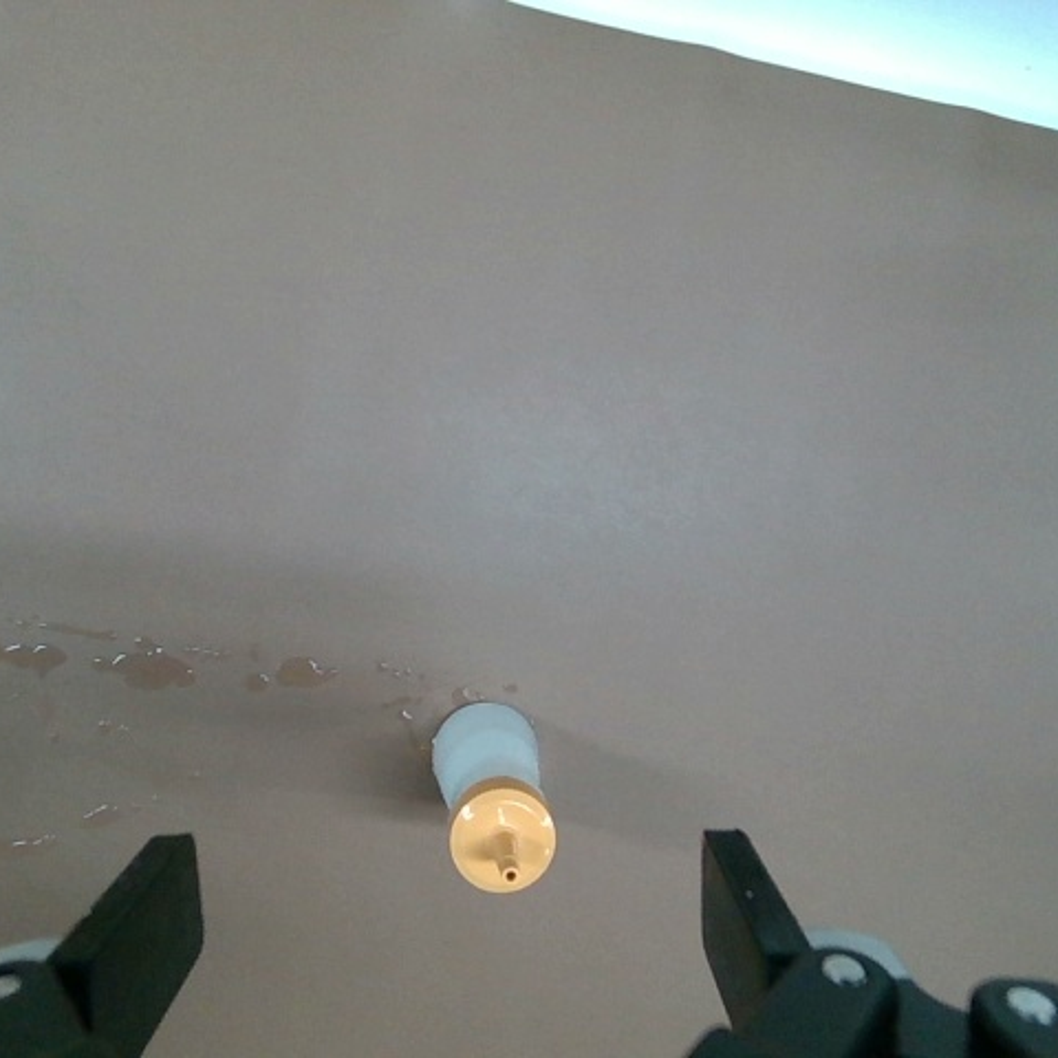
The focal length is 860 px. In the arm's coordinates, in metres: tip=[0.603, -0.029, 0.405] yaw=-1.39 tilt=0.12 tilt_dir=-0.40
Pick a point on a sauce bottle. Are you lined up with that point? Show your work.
Sauce bottle: pixel (494, 799)
Spot straight below the gripper: (449, 609)
Gap right in the image ≈ 0.020 m
Gap up in the image ≈ -0.077 m
Image right, in the arm's axes = (cos(yaw), sin(yaw)) = (cos(-1.39), sin(-1.39)) = (0.180, -0.984)
Image up, in the arm's axes = (-sin(yaw), cos(yaw)) = (0.984, 0.180)
Move = gap right × image right + gap up × image up = 0.020 × (0.180, -0.984) + (-0.077) × (0.984, 0.180) = (-0.072, -0.034) m
Goal = tip + move = (0.603, -0.029) + (-0.072, -0.034) = (0.531, -0.063) m
Distance to move = √((-0.072)² + (-0.034)²) = 0.080 m
Lined up (within 0.02 m)? 0.080 ≥ 0.02, so no
